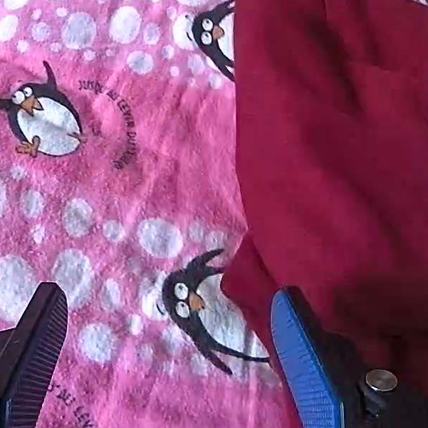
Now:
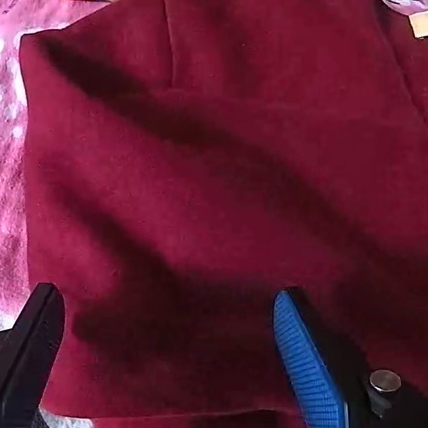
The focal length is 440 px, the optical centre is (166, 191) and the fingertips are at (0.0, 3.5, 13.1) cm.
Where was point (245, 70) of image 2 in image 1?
[377, 61]
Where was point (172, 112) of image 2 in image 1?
[336, 85]
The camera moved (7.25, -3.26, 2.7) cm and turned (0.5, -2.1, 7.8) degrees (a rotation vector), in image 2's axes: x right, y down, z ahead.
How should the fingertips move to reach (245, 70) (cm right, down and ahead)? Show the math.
Match in image 1: (377, 61)
Lens distortion: too large to triangulate
Depth: about 18.2 cm
Right of the camera: about 3.4 cm
Down from the camera: about -5.2 cm
Offset = (right, down, depth) - fingertips = (3.4, -5.2, 18.2) - (0.0, 3.5, 13.1) = (3.4, -8.7, 5.1) cm
Between the fingers? no
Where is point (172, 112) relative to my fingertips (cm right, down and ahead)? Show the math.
Match in image 1: (336, 85)
Lens distortion: large, but it has little effect on this depth
Without the rotation = (336, 85) rotated by (-0.5, 2.1, -7.8) degrees = (338, 64)
Parallax in x = 338 - 172 = 166 px
Pixels from centre = 338 - 166 = 172 px
Depth = (focal length * move right - pixels from centre * move ahead) / parallax = (440 * 7.25 - 172 * 2.7) / 166 = (3190 - 464.4) / 166 = 2725.6 / 166 = 16.4 cm
Right of the camera = (x - centre x) * depth / focal length = (172 - 166) * 16.4 / 440 = 0.2 cm
Down from the camera = (y - centre y) * depth / focal length = (112 - 191) * 16.4 / 440 = -2.9 cm
Offset = (right, down, depth) - fingertips = (0.2, -2.9, 16.4) - (0.0, 3.5, 13.1) = (0.2, -6.4, 3.3) cm
Between the fingers? no
